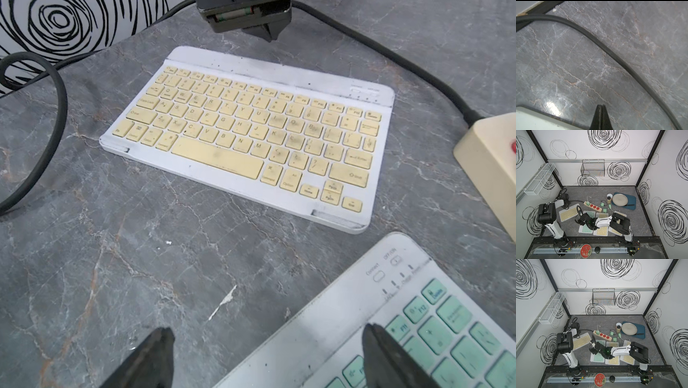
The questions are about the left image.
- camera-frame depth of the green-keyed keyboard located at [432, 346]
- approx. 15.1 centimeters
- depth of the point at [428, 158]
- approx. 21.4 centimeters
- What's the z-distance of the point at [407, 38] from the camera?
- approx. 29.1 centimeters
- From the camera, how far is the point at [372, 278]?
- approx. 17.1 centimeters
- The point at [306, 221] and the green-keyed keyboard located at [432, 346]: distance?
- approx. 10.1 centimeters
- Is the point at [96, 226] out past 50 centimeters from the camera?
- no
